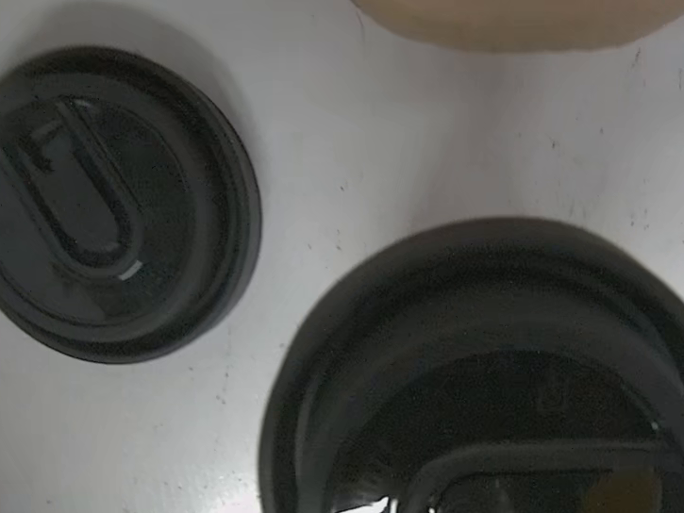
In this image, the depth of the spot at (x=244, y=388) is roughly 22.5cm.
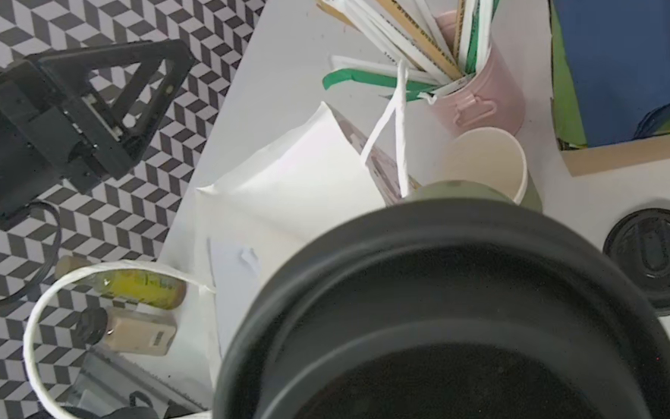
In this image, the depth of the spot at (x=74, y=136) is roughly 31.6cm.
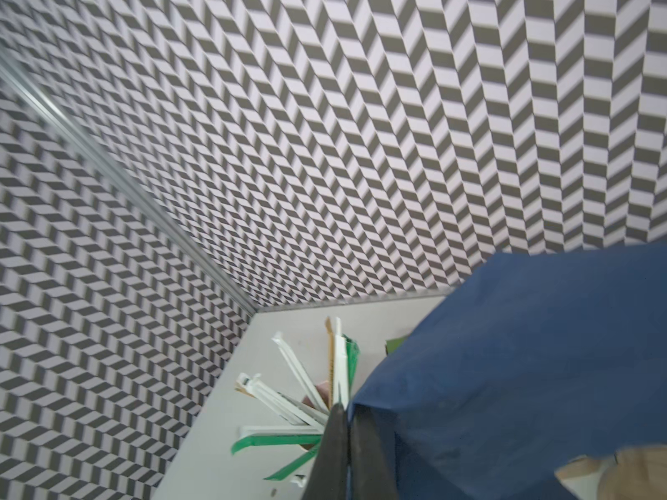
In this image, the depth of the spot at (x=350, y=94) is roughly 39.2cm.
